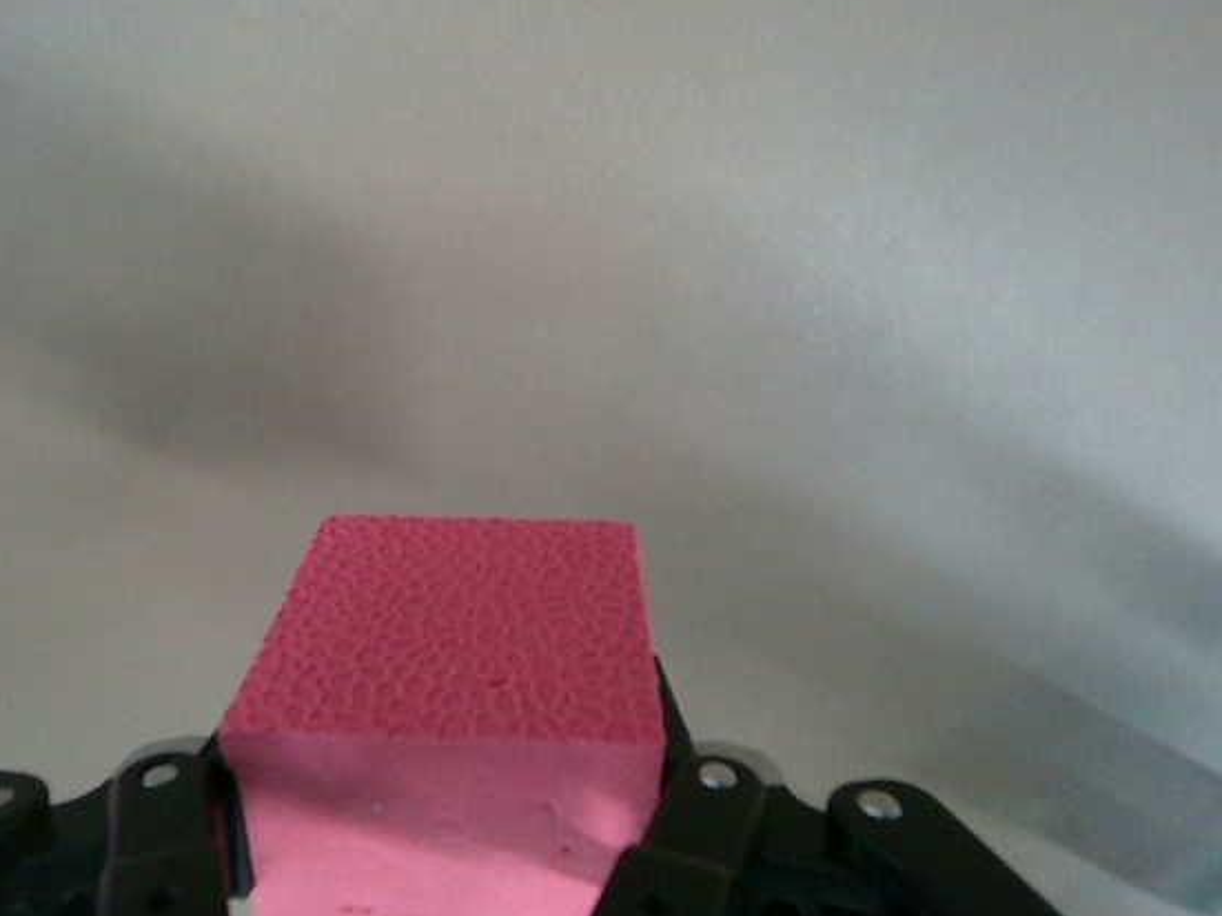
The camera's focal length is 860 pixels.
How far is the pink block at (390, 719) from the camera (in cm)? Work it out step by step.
Real span ≈ 5.9 cm
Endpoints: (225, 719), (662, 719)
Span in pixels = 662 - 225 = 437 px
Depth = focal length × real span / span in pixels = 860 × 5.9 / 437 = 11.6 cm
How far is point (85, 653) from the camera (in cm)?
30.9
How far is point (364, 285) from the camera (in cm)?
26.6
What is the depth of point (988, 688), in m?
0.333
